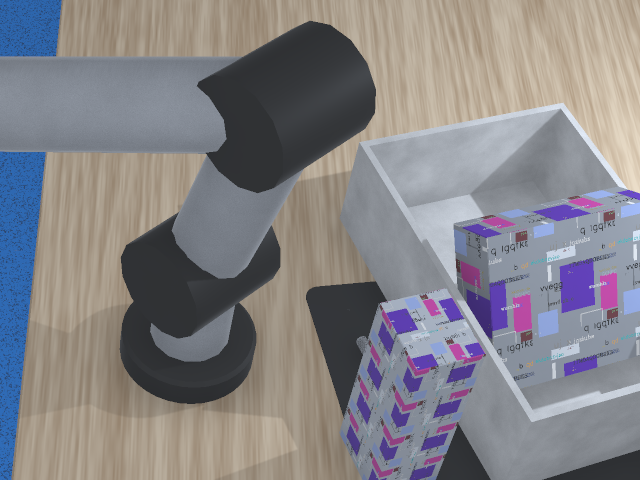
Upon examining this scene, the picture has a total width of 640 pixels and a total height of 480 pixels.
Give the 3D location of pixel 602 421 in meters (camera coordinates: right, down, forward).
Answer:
(0.273, 0.175, 1.446)

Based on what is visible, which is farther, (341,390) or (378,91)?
(378,91)

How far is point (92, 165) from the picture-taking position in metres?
1.677

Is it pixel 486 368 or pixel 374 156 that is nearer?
pixel 486 368

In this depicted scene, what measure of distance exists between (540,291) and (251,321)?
29.2 cm

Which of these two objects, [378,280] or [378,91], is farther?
[378,91]

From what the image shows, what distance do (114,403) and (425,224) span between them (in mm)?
434

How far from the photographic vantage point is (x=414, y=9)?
1967 mm

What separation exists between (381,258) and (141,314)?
0.272m

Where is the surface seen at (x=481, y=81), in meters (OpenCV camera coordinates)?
(0.204, -0.200, 1.890)

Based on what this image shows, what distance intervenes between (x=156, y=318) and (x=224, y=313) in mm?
66

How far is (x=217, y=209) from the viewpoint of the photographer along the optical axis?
1290 mm

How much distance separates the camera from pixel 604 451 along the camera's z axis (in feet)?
4.924

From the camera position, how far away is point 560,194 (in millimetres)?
1727

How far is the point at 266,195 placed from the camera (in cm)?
126.2

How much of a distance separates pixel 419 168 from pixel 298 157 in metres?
0.502

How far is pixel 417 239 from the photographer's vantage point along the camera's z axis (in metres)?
1.519

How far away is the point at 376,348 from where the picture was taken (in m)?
1.362

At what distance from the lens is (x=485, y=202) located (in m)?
1.737

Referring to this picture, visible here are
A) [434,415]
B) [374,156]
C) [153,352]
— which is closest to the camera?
[434,415]

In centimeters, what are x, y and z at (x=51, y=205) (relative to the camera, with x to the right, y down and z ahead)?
(-29.2, -3.7, 162.7)

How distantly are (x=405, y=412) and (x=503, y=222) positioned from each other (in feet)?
0.846

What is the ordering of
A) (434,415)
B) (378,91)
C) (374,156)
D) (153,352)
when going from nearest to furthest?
(434,415)
(153,352)
(374,156)
(378,91)
